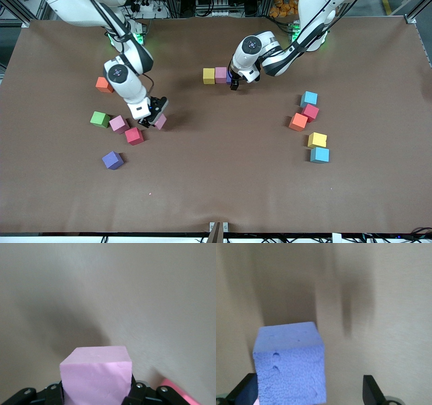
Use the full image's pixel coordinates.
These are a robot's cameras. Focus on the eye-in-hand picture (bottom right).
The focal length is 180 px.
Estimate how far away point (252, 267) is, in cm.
19.8
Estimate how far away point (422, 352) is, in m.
0.194
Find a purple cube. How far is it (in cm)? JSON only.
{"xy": [290, 365], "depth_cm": 12.6}
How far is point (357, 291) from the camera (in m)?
0.186
